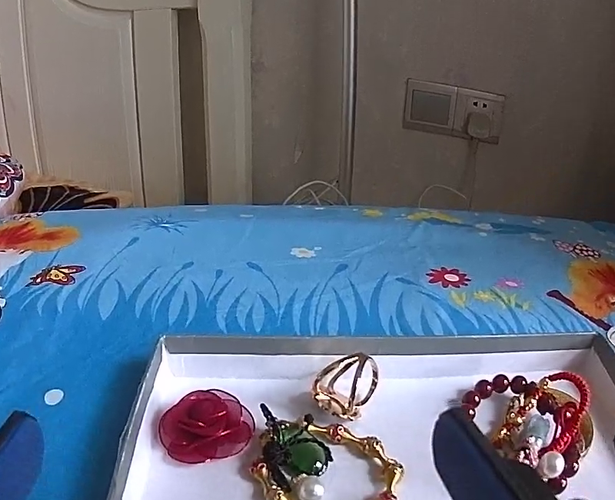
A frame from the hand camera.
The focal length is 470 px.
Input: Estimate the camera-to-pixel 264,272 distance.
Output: In camera coordinates, pixel 264,272 has a depth of 0.384 m.
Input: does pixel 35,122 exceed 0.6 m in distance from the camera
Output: Yes
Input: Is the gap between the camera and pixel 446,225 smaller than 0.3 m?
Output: No
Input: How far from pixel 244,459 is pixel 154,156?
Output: The direct distance between pixel 154,156 and pixel 244,459 works out to 0.702 m.
